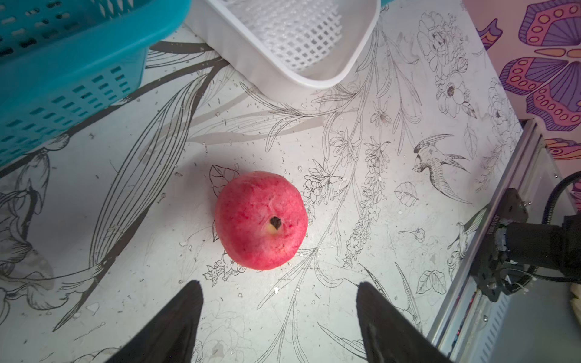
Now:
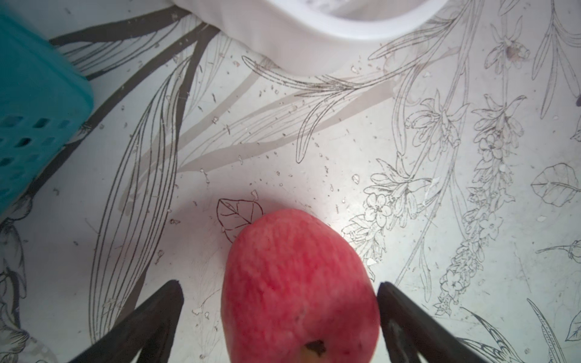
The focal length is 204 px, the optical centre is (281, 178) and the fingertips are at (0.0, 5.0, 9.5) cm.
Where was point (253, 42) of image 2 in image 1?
[251, 76]
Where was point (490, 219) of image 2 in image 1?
[373, 207]
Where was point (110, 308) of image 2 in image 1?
[113, 232]
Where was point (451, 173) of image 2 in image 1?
[353, 176]
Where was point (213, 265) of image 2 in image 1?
[201, 210]
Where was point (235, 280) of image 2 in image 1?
[234, 191]
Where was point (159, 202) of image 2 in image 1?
[170, 158]
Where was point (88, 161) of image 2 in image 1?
[122, 121]
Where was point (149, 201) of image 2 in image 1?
[163, 157]
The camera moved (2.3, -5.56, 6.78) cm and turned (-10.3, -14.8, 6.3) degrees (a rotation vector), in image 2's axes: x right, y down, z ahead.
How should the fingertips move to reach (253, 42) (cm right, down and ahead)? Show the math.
In image 1: (251, 76)
Lens distortion: small
Corrected for the turn = (251, 76) rotated by (10.3, 14.8, -6.3) degrees = (289, 28)
Shift in x = 289 − 253 = 36 px
Pixels from centre = 289 − 281 = 8 px
Depth = (focal length × move right − pixels from centre × move ahead) / shift = (204 × 2.3 − 8 × 6.78) / 36 = (469.2 − 54.24) / 36 = 414.96 / 36 = 11.5 cm
Right of the camera ≈ -1.5 cm
Down from the camera ≈ -7.2 cm
From the fingertips = (right, down, depth) − fingertips = (-1.5, -7.2, 11.5) − (0.0, 5.0, 9.5) = (-1.5, -12.2, 2.0) cm
Between the fingers? no
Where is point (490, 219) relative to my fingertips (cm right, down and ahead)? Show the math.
In image 1: (373, 207)
Lens distortion: small
Corrected for the turn = (373, 207) rotated by (10.3, 14.8, -6.3) degrees = (447, 157)
Shift in y = 157 − 219 = -62 px
Pixels from centre = 157 − 178 = -21 px
Depth = (focal length × move down − pixels from centre × move ahead) / shift = (204 × (-5.56) − (-21) × 6.78) / (-62) = (-1134.24 − (-142.38)) / (-62) = -991.86 / (-62) = 16.0 cm
Right of the camera ≈ 16.5 cm
Down from the camera ≈ 3.0 cm
From the fingertips = (right, down, depth) − fingertips = (16.5, 3.0, 16.0) − (0.0, 5.0, 9.5) = (16.5, -2.0, 6.5) cm
Between the fingers? no
